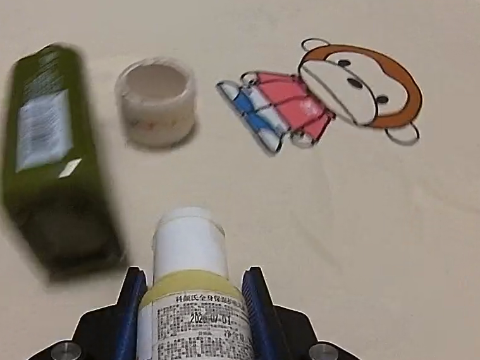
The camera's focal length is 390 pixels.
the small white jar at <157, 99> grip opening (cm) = 3.2
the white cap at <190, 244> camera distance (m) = 0.109
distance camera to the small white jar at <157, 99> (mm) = 153
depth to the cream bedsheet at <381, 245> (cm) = 13.6
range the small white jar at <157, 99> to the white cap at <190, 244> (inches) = 2.7
